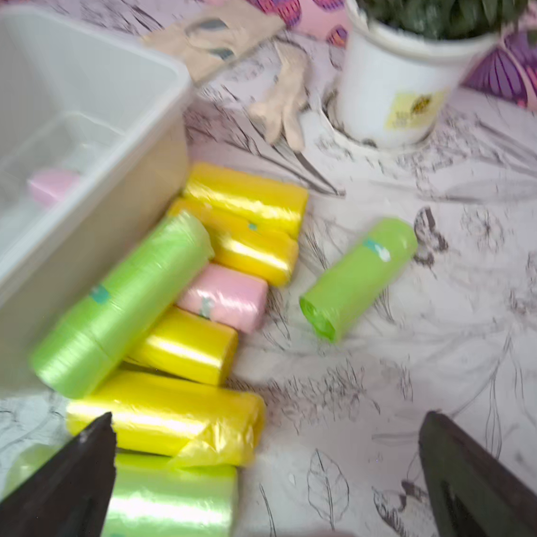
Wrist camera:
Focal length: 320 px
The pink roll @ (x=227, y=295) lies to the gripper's left.
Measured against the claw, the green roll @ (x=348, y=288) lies right.
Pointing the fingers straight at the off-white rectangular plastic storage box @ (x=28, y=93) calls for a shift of twenty-five centimetres to the left and eight centimetres up.
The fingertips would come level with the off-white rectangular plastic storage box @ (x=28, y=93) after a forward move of thirty centimetres.
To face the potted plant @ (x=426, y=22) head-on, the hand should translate fourteen centimetres to the right and thirteen centimetres up.
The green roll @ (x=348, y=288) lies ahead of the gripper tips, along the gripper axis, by eighteen centimetres.
